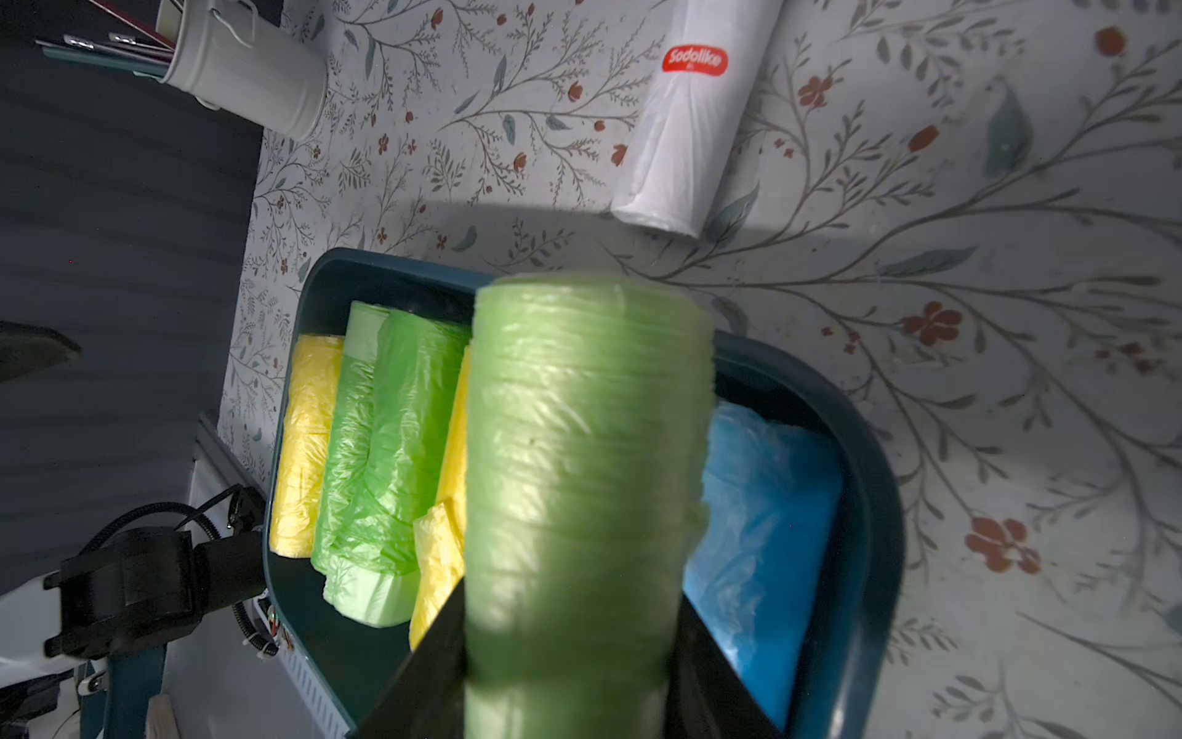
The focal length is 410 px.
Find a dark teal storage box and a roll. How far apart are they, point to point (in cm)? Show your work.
Dark teal storage box: pixel (354, 673), depth: about 26.2 cm
Roll: pixel (314, 373), depth: about 25.4 cm
Difference in the image plane: about 17.8 cm
Depth difference = 26.2 - 25.4 = 0.8 cm
Distance = sqrt(difference in the image plane^2 + depth difference^2) = sqrt(17.8^2 + 0.8^2) = 17.8 cm
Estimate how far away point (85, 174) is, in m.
0.49
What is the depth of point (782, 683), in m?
0.14
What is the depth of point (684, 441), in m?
0.07
